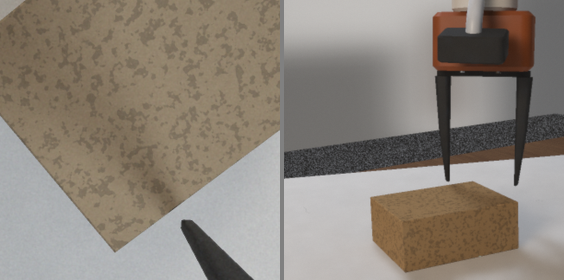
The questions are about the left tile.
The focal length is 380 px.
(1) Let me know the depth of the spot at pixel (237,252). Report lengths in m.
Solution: 0.190 m
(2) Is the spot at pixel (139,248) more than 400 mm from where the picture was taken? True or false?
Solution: false
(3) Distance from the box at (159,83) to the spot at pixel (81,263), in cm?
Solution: 9.9 cm
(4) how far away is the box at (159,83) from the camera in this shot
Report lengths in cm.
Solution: 12.5 cm
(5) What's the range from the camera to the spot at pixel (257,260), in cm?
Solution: 19.2 cm
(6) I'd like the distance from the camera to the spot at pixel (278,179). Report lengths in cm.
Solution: 18.7 cm
